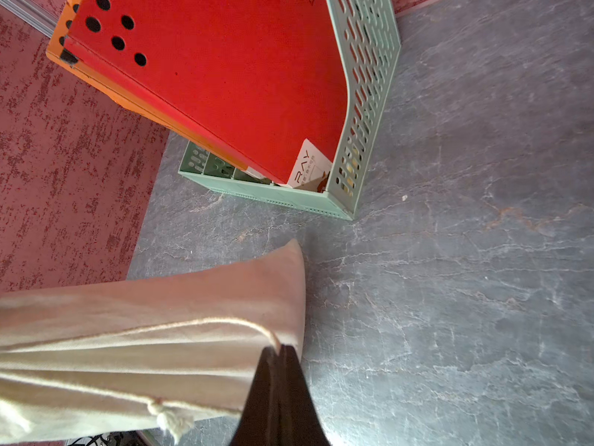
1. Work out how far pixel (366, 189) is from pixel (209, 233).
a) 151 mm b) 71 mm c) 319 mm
c
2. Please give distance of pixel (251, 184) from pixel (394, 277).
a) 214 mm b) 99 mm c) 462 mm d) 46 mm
a
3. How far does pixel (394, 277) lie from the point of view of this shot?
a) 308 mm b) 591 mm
a
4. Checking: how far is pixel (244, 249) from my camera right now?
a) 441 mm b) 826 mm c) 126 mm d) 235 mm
a
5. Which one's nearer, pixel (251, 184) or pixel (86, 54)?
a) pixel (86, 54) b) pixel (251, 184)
a
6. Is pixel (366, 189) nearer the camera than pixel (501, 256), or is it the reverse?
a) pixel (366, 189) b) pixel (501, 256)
b
